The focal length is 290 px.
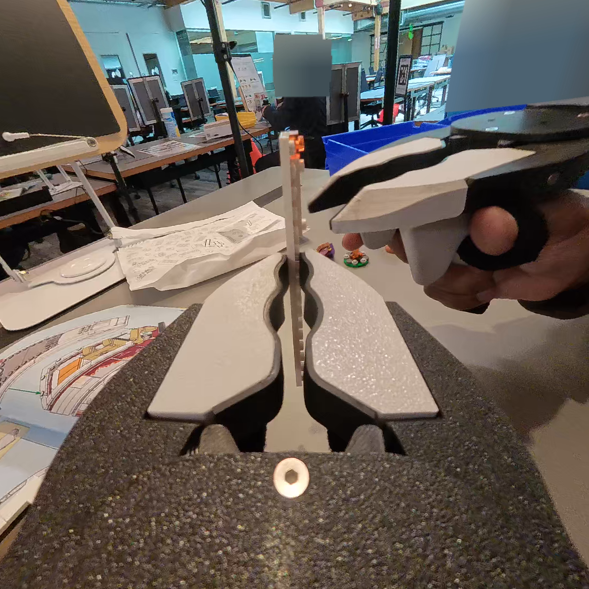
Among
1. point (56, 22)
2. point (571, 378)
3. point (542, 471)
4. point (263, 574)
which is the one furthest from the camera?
point (56, 22)

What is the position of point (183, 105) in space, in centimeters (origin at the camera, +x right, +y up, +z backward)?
(-148.6, 253.0, -377.6)

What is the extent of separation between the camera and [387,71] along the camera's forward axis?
51.34 inches

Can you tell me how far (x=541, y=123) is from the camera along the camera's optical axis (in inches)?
5.61

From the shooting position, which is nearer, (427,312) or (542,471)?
(542,471)

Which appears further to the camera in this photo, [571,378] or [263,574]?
[571,378]

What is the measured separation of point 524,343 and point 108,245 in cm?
57.4

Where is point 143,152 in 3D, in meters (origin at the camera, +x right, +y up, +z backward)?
(-0.990, 0.933, -1.870)

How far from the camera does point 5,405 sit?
0.720 ft

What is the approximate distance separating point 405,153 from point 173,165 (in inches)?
76.47

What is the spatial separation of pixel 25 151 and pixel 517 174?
0.527m

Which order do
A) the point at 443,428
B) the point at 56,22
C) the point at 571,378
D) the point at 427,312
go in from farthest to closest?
1. the point at 56,22
2. the point at 427,312
3. the point at 571,378
4. the point at 443,428

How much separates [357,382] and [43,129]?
531 millimetres

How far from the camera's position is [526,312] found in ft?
0.932

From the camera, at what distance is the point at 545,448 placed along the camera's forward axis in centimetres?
19.3

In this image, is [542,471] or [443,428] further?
[542,471]

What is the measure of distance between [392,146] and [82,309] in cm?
39.1

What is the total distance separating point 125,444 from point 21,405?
0.231 metres

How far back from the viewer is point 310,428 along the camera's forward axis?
0.718 ft

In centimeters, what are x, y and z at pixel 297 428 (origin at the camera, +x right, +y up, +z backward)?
(0.2, -9.6, -22.0)

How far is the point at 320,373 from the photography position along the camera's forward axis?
73 millimetres

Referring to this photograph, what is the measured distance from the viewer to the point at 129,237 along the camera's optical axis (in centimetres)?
47.7

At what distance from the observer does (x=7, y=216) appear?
119.8 cm
